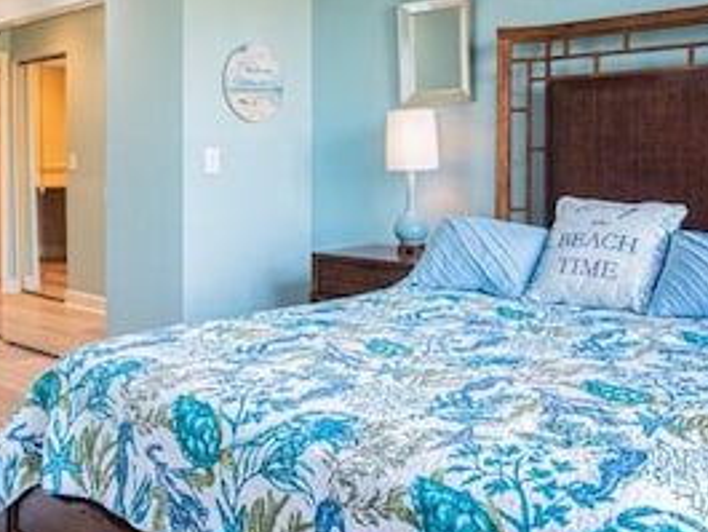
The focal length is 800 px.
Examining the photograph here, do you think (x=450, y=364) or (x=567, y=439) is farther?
(x=450, y=364)

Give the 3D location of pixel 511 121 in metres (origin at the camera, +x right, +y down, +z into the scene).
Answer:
(0.71, -0.65, 3.49)

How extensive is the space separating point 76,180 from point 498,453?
5469 mm

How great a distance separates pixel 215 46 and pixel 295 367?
8.64 ft

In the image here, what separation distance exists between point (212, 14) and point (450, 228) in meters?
1.82

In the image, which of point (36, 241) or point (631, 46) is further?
point (36, 241)

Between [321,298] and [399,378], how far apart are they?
7.29 ft

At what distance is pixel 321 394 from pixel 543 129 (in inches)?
87.1

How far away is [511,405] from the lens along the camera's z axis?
1.46 meters

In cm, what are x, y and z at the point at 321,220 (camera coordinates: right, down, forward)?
(-17, -26, 445)

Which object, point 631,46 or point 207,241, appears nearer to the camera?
point 631,46

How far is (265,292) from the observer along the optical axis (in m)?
4.34

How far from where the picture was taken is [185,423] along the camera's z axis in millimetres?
1523

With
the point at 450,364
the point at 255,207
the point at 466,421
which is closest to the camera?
the point at 466,421

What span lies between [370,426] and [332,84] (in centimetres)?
321

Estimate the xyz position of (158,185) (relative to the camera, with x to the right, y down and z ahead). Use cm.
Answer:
(-98, -42, 409)

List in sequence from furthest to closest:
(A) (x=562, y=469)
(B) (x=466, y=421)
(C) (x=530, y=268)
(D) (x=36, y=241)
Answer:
(D) (x=36, y=241) → (C) (x=530, y=268) → (B) (x=466, y=421) → (A) (x=562, y=469)

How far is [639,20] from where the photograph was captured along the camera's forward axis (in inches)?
118

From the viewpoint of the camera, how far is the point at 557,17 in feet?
11.1

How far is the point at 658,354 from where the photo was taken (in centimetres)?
187

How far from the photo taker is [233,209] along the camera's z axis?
414cm

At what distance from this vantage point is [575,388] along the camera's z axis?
1572 mm

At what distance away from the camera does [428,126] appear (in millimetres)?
3586
